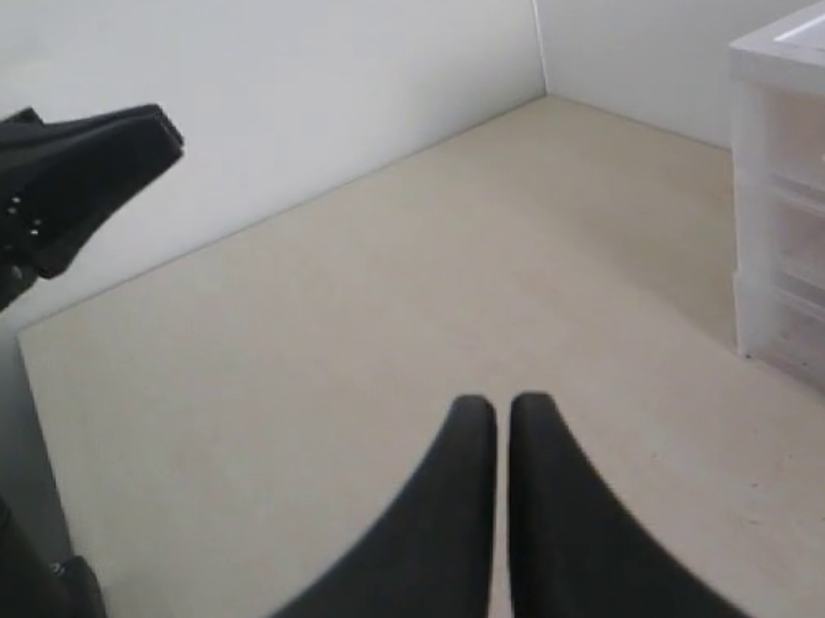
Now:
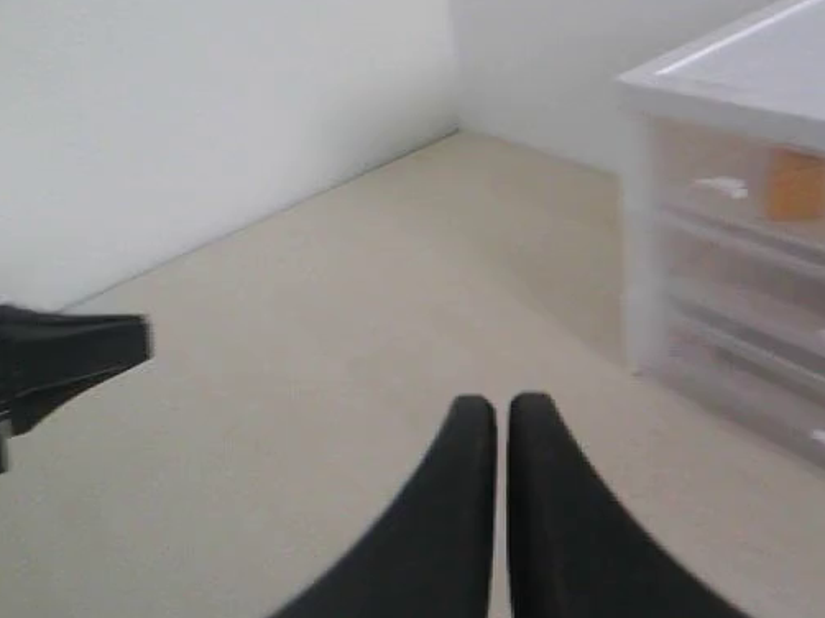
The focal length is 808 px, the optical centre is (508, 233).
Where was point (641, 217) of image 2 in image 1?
[755, 196]
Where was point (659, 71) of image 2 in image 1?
[776, 38]
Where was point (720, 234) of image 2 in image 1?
out of view
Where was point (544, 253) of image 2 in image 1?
[642, 226]
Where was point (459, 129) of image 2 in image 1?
[546, 93]
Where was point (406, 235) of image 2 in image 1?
[498, 208]
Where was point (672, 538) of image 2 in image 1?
[794, 538]
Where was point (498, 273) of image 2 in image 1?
[595, 248]
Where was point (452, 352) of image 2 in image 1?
[551, 332]
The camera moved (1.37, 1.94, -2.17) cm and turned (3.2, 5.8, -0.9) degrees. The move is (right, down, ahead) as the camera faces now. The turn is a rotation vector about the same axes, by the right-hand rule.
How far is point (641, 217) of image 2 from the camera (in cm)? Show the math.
Same point in image 1: (755, 196)
Lens distortion: small
Without the rotation = (755, 196) rotated by (-3.2, -5.8, 0.9) degrees = (668, 245)
Shift in y = 245 − 217 = 28 px
Pixels from centre = 245 − 233 = 12 px
Depth = (focal length × move down − pixels from centre × move ahead) / shift = (808 × 1.94 − 12 × (-2.17)) / 28 = (1567.52 − (-26.04)) / 28 = 1593.56 / 28 = 56.9 cm
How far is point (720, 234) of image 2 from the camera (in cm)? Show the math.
Same point in image 1: out of view, so can't triangulate
Depth by eye ≈ 52.3 cm
